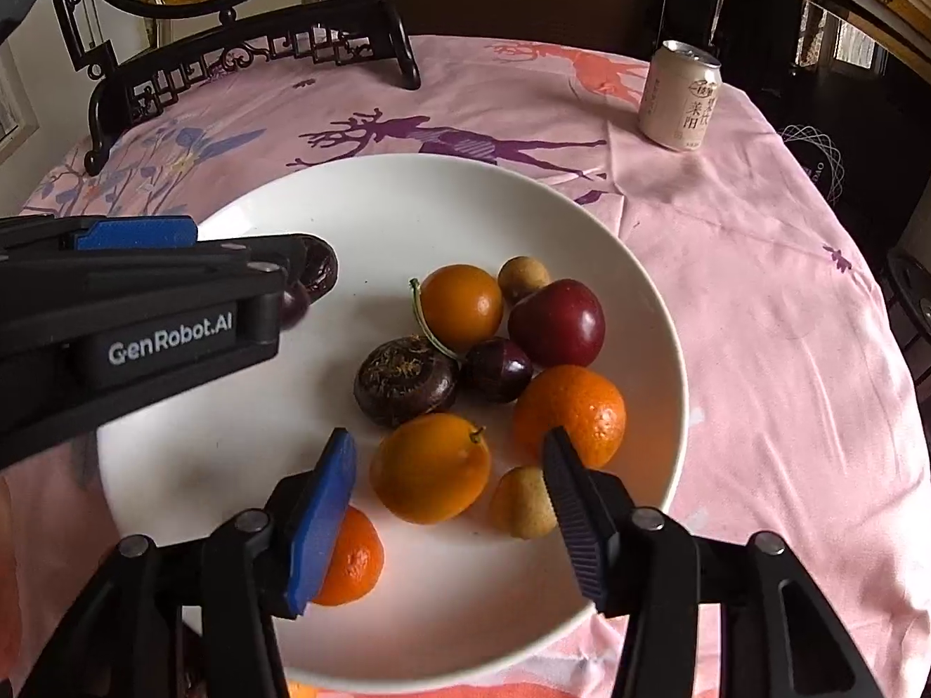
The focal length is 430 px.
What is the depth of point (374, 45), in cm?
40.1
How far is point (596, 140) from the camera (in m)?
0.314
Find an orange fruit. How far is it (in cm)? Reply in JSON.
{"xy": [569, 397], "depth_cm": 14.0}
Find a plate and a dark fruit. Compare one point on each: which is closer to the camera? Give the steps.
Plate: at (464, 600), depth ≈ 12.9 cm
Dark fruit: at (557, 324), depth ≈ 16.2 cm
Comparison: 12.9 < 16.2
Closer: plate
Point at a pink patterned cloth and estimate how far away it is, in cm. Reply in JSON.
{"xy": [807, 444], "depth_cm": 15.9}
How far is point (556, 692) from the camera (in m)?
0.113
